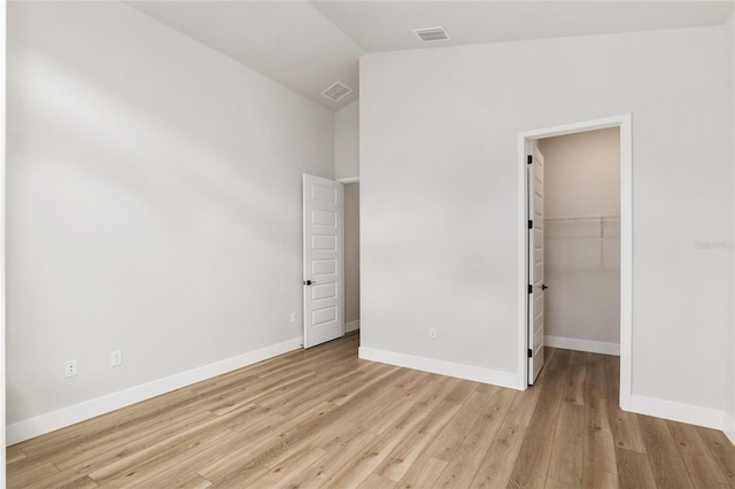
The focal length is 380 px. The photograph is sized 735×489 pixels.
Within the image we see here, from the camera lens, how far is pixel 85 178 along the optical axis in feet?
9.68

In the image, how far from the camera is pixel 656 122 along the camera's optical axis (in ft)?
9.74

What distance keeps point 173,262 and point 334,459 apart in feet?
7.55

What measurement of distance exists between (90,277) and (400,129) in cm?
322

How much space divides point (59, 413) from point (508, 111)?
14.5ft

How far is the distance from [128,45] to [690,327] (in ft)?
16.4

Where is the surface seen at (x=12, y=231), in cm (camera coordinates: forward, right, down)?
(258, -239, -9)

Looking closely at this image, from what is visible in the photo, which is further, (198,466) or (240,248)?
(240,248)

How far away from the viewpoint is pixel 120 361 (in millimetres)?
3158

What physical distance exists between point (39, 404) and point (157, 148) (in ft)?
7.10

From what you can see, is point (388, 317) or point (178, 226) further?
point (388, 317)

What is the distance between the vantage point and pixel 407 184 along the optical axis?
4.23m

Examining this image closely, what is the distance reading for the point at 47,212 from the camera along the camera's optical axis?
9.02 ft

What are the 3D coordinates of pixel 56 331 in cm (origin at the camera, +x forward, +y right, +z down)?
(279, -226, 63)

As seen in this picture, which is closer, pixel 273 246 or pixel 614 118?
pixel 614 118

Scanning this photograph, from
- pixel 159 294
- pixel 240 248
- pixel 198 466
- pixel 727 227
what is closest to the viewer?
pixel 198 466

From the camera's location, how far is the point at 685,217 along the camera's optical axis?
2869 millimetres

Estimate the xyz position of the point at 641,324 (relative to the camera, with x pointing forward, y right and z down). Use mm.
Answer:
(3021, 2156, 628)

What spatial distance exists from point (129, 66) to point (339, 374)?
3.40 metres

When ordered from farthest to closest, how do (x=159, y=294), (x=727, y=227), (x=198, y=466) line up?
(x=159, y=294)
(x=727, y=227)
(x=198, y=466)

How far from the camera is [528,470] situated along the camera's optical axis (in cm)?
229

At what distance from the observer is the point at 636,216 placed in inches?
119

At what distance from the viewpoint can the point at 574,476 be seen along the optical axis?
221 centimetres
